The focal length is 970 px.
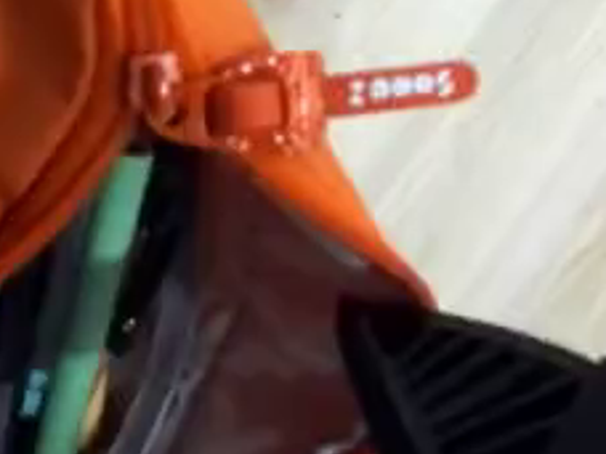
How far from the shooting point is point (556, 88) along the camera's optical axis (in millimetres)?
398

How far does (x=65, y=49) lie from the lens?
0.173 metres

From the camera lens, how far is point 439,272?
0.393 metres

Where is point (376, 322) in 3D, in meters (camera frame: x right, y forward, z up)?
(0.013, 0.192, -0.018)

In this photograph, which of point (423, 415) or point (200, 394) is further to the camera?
point (200, 394)

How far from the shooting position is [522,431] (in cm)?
16.8

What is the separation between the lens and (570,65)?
1.303 ft

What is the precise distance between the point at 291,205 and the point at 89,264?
49 mm

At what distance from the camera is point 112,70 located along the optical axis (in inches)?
6.80

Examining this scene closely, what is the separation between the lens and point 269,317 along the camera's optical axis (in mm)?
211

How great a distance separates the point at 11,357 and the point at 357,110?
10.1cm

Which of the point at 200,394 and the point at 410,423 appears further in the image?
the point at 200,394

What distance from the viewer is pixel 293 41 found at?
294 mm

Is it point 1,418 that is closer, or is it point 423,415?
point 423,415

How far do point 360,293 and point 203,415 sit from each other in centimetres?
4.5

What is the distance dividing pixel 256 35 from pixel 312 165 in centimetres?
2.6

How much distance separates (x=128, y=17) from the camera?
0.175 meters

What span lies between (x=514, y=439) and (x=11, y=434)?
124 mm

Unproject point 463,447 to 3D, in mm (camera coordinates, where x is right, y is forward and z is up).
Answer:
(26, 170, -37)

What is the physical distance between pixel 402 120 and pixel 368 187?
0.025 meters

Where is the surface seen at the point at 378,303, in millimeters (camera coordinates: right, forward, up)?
(14, 195, -15)
